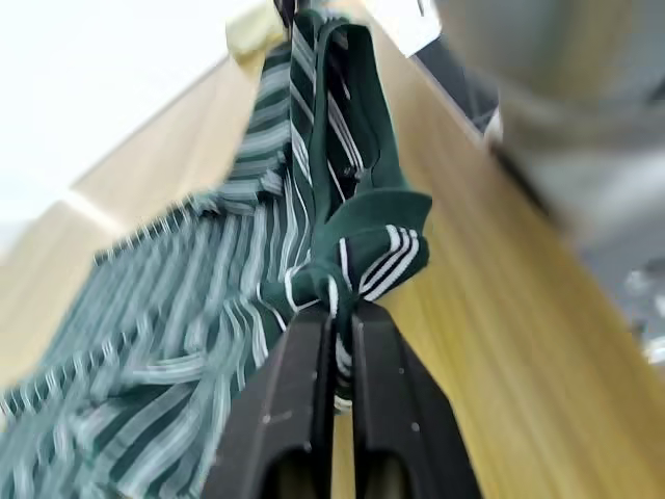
Checking: how far is the bunched cloth at x=358, y=264 from my camera right now, in cm? Round it. Answer: The bunched cloth at x=358, y=264 lies at roughly 9 cm from the camera.
Checking: how far is the spot at x=403, y=271 from my camera right now, in cm? Round it. Answer: The spot at x=403, y=271 lies at roughly 10 cm from the camera.
Checking: how far is the spot at x=283, y=348 from my camera right now, in cm? Round it. Answer: The spot at x=283, y=348 lies at roughly 7 cm from the camera.
Checking: how far is the spot at x=581, y=76 from my camera right now, in cm? Round it. Answer: The spot at x=581, y=76 lies at roughly 9 cm from the camera.
Checking: how far is the spot at x=281, y=373 from my camera right now, in cm? Round it. Answer: The spot at x=281, y=373 lies at roughly 6 cm from the camera.
Checking: how far is the spot at x=460, y=119 from my camera right now, in cm? Round it. Answer: The spot at x=460, y=119 lies at roughly 21 cm from the camera.
Is the spot at x=413, y=357 nearer to the camera than the spot at x=43, y=384, or the other way round? Answer: Of the spot at x=43, y=384 and the spot at x=413, y=357, nearest the camera position is the spot at x=413, y=357.
